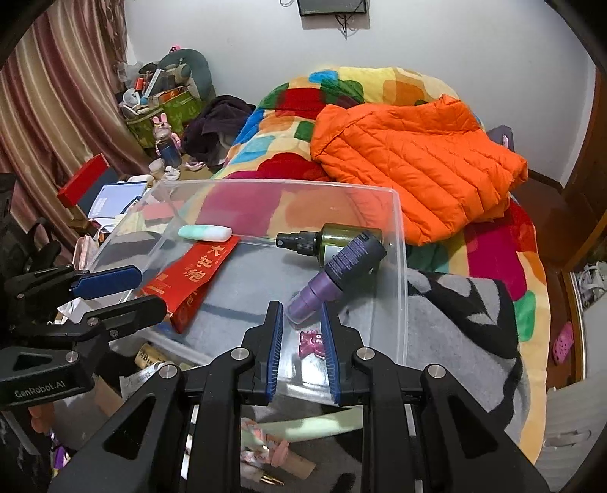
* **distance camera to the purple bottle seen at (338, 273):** 16 centimeters
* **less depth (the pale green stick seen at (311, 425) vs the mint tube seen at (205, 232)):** the pale green stick
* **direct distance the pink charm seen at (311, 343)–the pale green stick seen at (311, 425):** 7 centimeters
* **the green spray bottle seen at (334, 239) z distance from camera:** 19 centimeters
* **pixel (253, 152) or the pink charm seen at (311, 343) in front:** the pink charm seen at (311, 343)
